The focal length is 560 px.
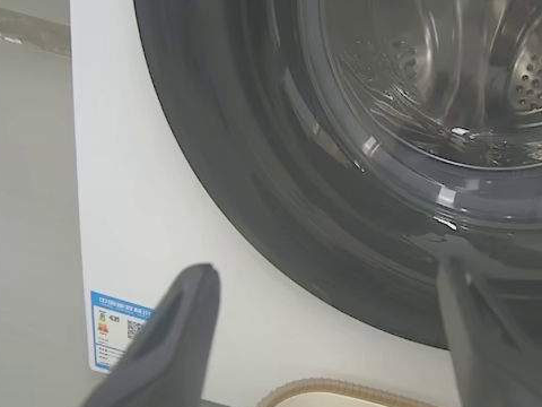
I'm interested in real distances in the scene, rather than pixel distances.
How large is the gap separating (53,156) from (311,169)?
683mm

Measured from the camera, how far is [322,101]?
1.280 ft

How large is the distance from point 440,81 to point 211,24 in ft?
0.540

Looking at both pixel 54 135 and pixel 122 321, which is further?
pixel 54 135

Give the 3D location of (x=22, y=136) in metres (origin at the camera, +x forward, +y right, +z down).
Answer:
(0.995, -0.417, -0.114)

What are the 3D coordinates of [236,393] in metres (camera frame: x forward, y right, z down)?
(0.574, -0.032, 0.190)

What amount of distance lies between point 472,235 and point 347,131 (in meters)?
0.120

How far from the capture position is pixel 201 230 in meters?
0.462

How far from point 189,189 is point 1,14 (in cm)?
106.3

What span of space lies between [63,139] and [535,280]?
0.830 m

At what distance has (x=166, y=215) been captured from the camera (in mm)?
463

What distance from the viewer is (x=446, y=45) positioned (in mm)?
370

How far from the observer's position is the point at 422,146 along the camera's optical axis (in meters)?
0.407

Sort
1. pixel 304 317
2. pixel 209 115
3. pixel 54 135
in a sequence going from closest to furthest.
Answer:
1. pixel 209 115
2. pixel 304 317
3. pixel 54 135

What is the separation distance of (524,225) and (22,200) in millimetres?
710

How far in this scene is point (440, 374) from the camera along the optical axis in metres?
0.491

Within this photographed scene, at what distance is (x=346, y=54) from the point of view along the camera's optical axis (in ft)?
1.234

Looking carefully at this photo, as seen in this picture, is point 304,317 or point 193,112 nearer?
point 193,112

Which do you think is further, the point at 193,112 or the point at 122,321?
the point at 122,321

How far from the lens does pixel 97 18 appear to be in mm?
382

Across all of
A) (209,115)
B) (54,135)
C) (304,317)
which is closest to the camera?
(209,115)

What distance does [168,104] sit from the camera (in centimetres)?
36.9

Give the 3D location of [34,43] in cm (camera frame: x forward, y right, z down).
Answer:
(126.9, -51.3, -35.0)
